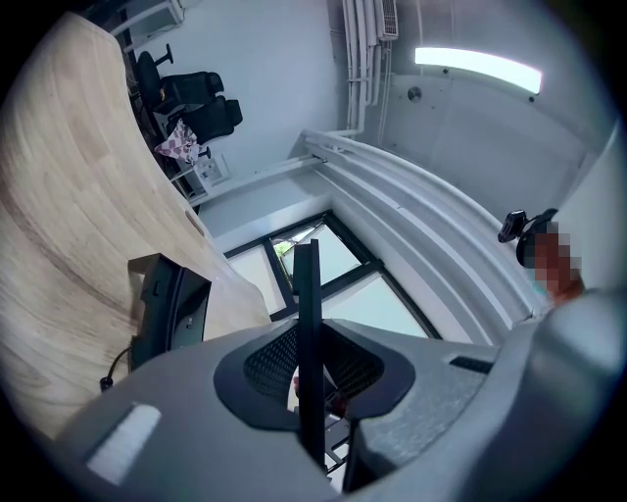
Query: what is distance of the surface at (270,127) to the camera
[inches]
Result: Close to 70.0in.
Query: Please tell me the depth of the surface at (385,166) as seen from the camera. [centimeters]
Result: Roughly 108.3cm from the viewpoint.
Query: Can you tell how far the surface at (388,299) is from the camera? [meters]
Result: The camera is 1.217m from the surface at (388,299).
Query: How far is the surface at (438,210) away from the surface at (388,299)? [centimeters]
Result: They're about 84.8cm apart.
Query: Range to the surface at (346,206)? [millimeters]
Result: That's 1533mm.
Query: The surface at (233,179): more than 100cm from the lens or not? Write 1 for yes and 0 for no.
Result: 1
